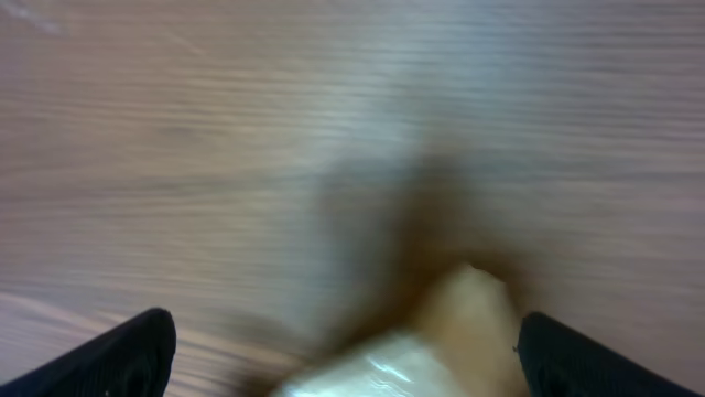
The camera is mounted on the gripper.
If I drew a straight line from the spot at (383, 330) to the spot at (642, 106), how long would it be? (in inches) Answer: Roughly 6.1 inches
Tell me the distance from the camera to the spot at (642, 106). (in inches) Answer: Roughly 5.7 inches
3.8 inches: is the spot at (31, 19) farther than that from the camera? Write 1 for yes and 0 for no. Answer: 1
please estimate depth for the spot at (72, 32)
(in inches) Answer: Roughly 7.8 inches
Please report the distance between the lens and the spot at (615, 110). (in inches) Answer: Roughly 5.8 inches
